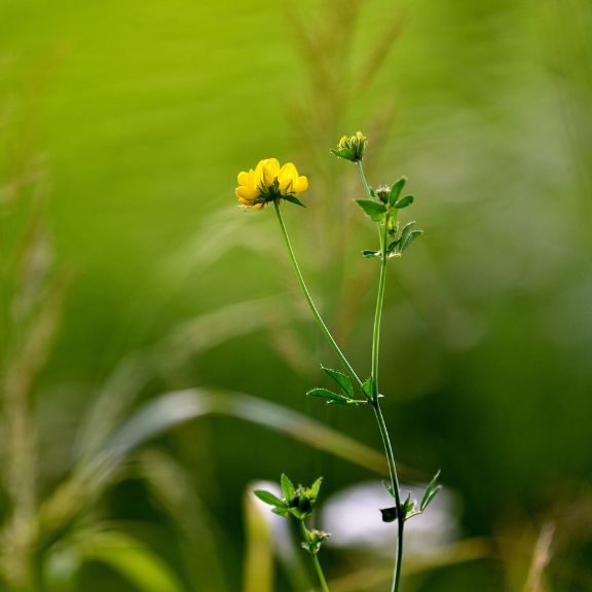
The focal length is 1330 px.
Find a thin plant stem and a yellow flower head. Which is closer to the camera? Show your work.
Thin plant stem: pixel (310, 300), depth ≈ 42.5 cm
Yellow flower head: pixel (269, 184), depth ≈ 47.8 cm
Depths: 42.5 < 47.8
Closer to the camera: thin plant stem
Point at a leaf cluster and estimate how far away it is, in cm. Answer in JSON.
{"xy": [389, 216], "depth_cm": 45.7}
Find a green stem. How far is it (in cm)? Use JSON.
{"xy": [376, 399], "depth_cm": 44.4}
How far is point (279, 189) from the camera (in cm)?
47.8
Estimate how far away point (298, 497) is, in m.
0.460
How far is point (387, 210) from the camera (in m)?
0.454
